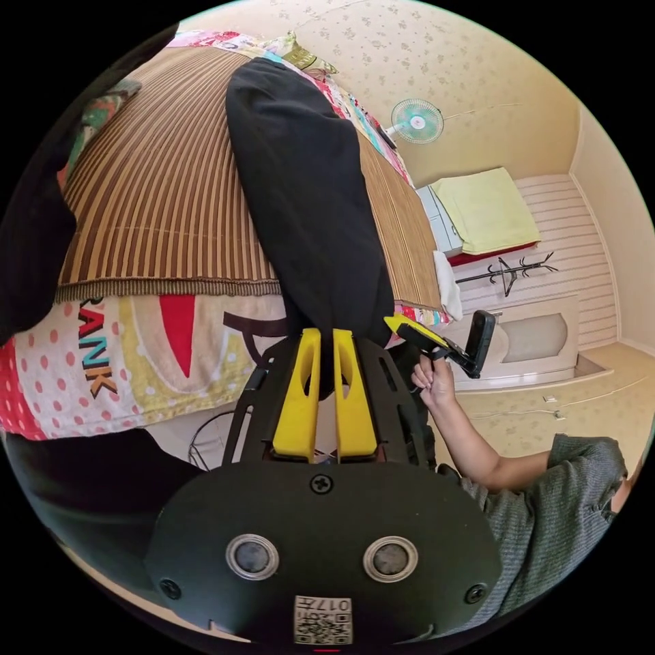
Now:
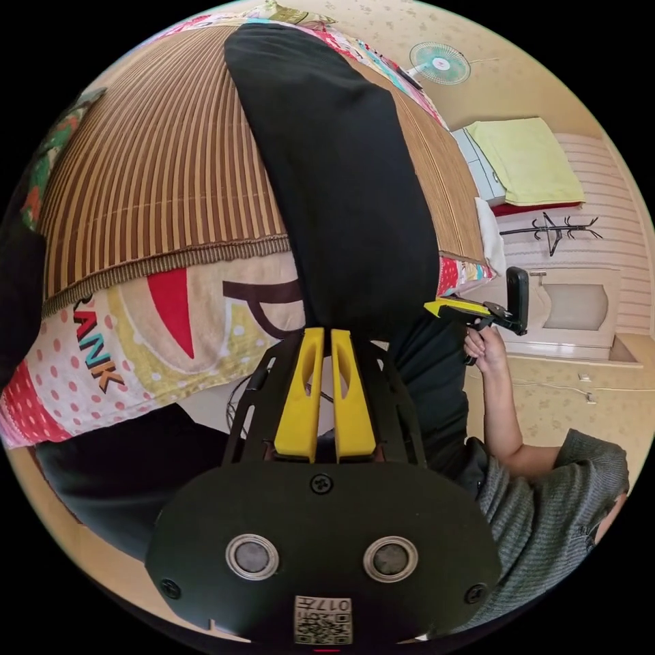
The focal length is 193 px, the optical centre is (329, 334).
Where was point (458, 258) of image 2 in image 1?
[416, 306]
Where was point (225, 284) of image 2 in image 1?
[226, 314]
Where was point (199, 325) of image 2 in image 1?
[199, 348]
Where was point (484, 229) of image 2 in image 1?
[441, 279]
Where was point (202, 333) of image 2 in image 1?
[201, 355]
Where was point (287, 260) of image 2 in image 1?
[277, 301]
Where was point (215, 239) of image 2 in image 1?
[221, 275]
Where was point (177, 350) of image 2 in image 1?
[175, 368]
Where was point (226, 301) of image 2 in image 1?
[224, 329]
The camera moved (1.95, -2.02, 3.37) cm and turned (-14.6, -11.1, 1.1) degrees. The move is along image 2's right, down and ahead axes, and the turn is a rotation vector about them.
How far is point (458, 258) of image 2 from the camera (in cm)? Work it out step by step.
Match in image 1: (416, 306)
Lens distortion: too large to triangulate
Depth by eye ≈ 47.6 cm
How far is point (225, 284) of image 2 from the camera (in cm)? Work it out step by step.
Match in image 1: (226, 314)
Lens distortion: too large to triangulate
Depth by eye ≈ 14.5 cm
